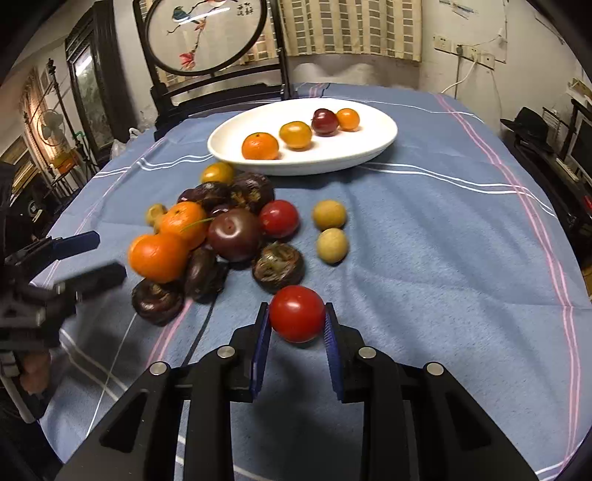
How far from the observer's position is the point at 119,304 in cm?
15.9

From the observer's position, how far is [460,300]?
12.5cm

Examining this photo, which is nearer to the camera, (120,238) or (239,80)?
(120,238)

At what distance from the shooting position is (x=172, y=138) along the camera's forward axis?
0.40m

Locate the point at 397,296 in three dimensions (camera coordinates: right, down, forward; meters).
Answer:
(0.067, 0.030, 0.140)

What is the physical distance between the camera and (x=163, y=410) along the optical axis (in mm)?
48

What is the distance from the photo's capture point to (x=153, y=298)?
138mm

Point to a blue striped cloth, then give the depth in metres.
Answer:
(443, 241), 0.162 metres

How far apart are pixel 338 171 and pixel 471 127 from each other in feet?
1.12

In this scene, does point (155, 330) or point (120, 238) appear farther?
point (120, 238)

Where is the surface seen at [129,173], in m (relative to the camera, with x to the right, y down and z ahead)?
(-0.306, -0.143, 0.314)

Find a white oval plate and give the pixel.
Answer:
(380, 143)

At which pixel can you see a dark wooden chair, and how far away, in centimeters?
(228, 96), 42.7 centimeters

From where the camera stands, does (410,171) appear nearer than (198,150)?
Yes

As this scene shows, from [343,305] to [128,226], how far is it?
0.27 m

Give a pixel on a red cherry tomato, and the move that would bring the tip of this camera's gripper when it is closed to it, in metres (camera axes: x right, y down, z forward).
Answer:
(296, 313), offset (-0.001, -0.008, -0.026)

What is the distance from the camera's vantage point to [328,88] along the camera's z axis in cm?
50.6

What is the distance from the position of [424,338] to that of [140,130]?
186.3 centimetres

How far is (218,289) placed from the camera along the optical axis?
159mm

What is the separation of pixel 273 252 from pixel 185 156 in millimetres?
296

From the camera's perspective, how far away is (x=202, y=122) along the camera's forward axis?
0.44 metres
